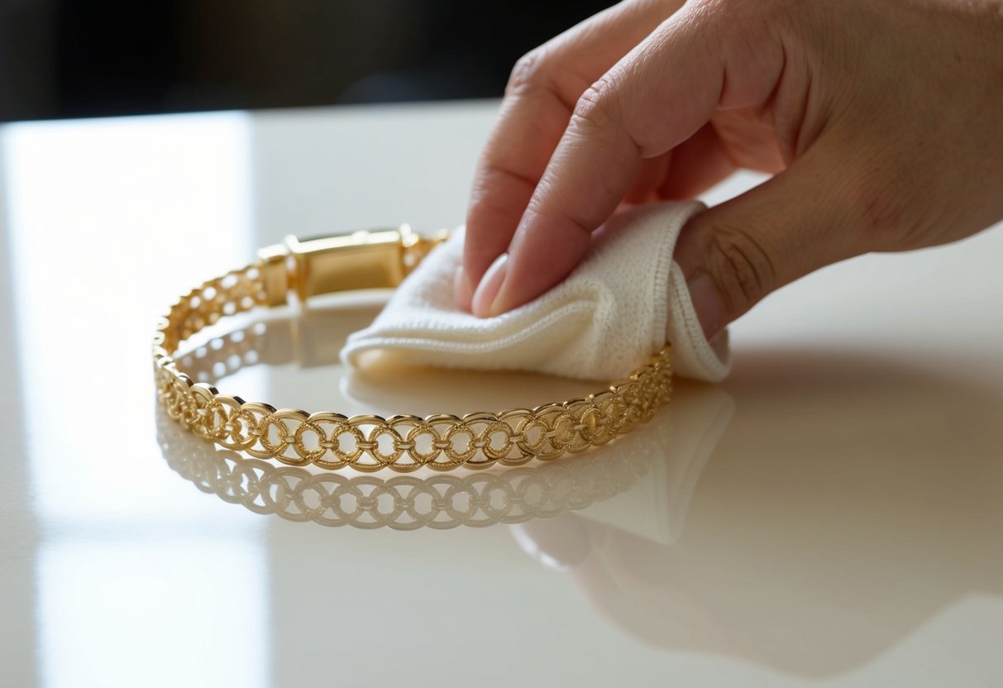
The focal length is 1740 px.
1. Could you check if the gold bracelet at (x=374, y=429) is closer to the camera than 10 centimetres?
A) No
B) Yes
A
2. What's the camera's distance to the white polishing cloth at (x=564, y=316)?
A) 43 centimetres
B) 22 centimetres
B
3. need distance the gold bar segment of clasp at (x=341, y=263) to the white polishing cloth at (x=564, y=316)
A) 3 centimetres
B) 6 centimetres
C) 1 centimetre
B
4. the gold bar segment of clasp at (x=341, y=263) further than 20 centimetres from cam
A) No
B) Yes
B
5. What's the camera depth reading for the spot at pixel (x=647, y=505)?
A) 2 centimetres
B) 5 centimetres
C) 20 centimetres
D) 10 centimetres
C
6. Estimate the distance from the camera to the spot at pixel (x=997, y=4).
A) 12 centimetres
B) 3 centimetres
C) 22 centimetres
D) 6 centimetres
C
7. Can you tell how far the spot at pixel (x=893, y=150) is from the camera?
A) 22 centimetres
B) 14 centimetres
A
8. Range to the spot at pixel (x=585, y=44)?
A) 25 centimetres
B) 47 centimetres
A
